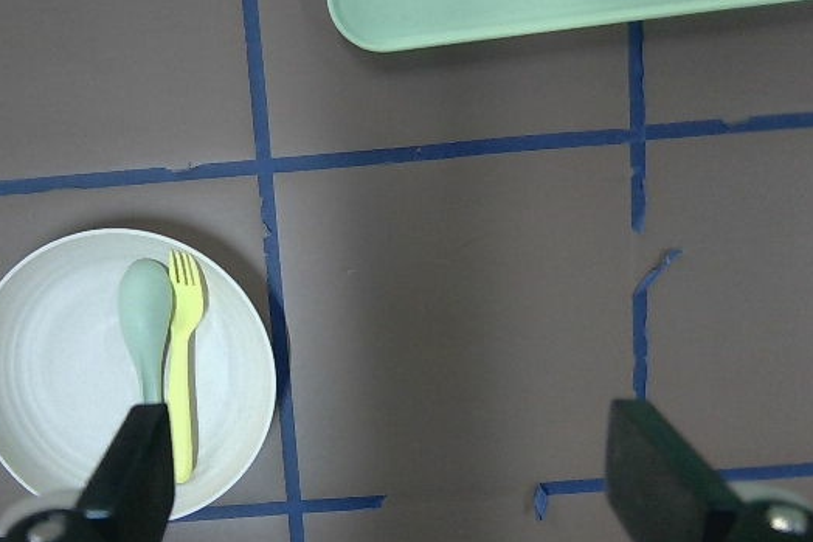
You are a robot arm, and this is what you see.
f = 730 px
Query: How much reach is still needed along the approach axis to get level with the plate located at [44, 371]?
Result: 31.2 centimetres
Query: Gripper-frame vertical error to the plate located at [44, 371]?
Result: Down: 11.5 centimetres
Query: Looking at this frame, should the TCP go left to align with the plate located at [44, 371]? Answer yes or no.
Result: Yes
